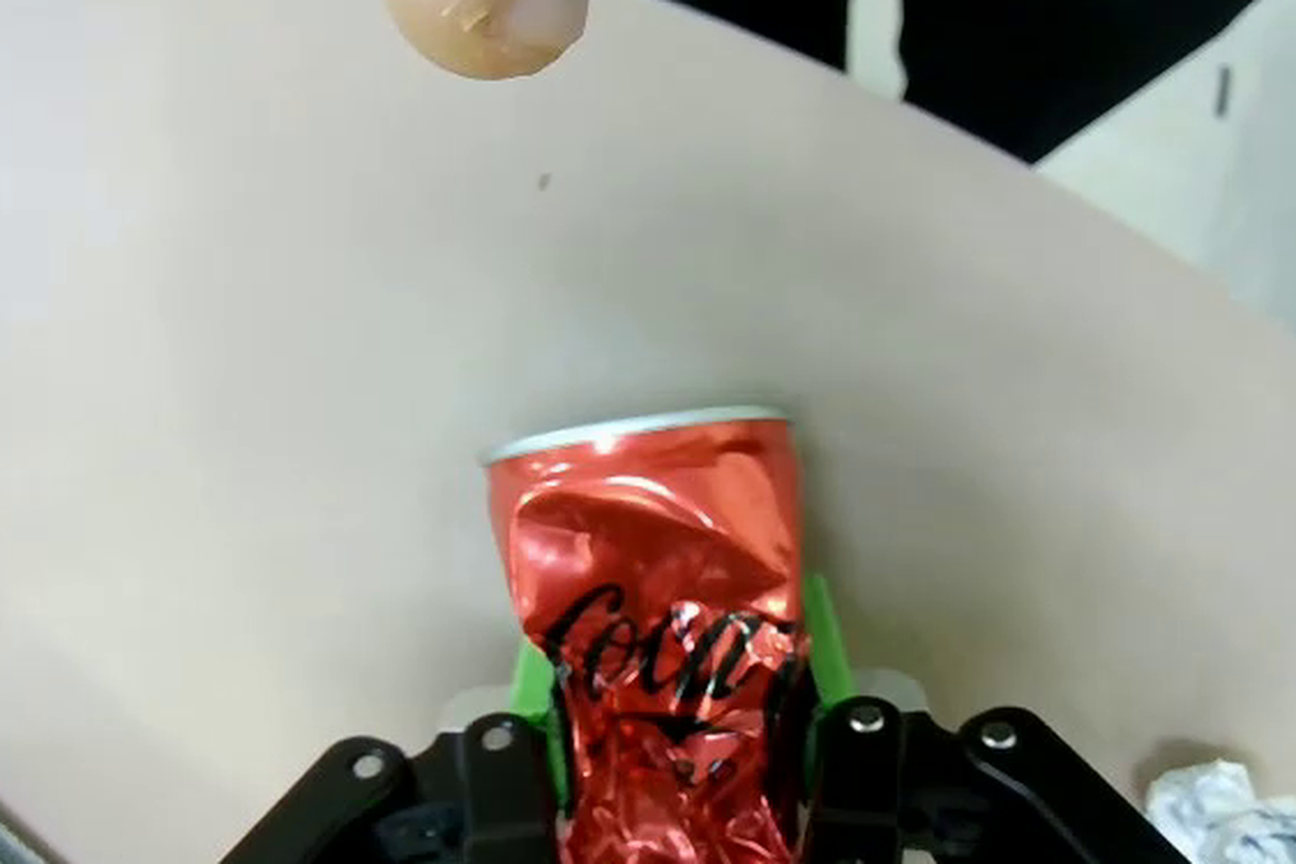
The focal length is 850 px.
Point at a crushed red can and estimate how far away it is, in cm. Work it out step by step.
Location: (646, 531)
Edges: (556, 678), (806, 650)
Apparent span = sqrt((806 - 556)^2 + (678 - 650)^2) = 252 px
Physical span: about 3.6 cm
Depth = focal length * physical span / apparent span = 850 * 3.6 / 252 = 12.1 cm
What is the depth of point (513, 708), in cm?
11.4
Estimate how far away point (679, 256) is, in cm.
16.2
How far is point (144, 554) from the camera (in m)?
0.179
